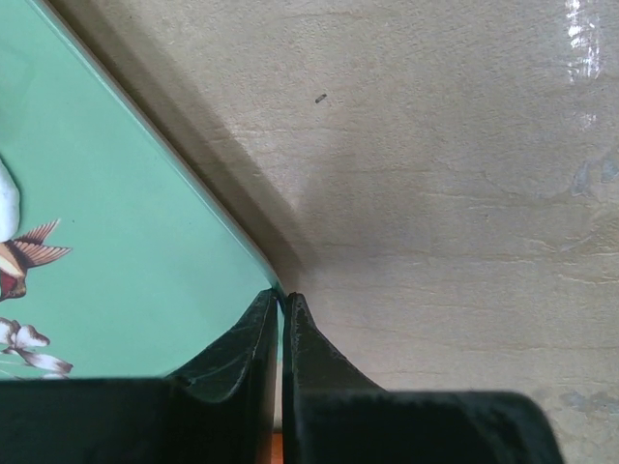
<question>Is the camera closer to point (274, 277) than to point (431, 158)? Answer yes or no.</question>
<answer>no</answer>
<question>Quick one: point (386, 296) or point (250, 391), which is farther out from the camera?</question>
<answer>point (386, 296)</answer>
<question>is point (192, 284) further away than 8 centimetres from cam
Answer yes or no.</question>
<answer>yes</answer>
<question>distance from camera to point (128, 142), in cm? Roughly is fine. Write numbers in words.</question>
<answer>fourteen centimetres</answer>
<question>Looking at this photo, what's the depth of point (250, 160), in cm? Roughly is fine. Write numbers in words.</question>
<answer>fourteen centimetres</answer>
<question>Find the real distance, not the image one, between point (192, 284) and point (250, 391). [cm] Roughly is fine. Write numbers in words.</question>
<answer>ten centimetres</answer>
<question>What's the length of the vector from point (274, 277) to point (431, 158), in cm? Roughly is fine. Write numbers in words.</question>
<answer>seven centimetres</answer>
